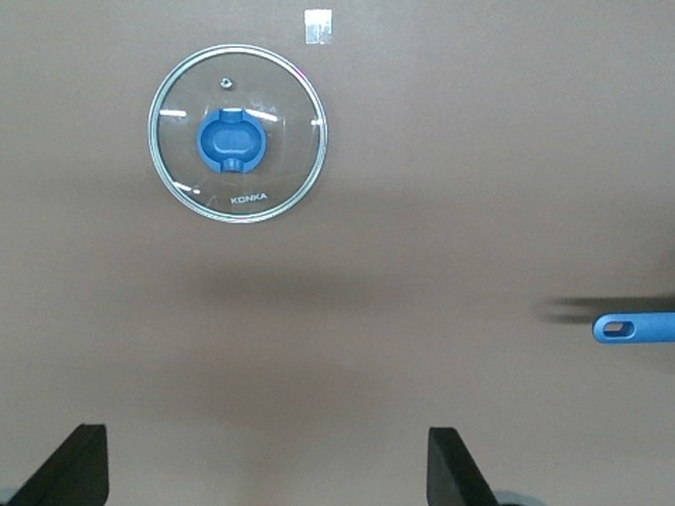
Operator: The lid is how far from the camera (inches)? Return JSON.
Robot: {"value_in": 18}
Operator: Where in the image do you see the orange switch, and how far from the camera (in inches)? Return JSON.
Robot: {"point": null, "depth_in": null}
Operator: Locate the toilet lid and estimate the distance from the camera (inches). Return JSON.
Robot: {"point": null, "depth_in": null}
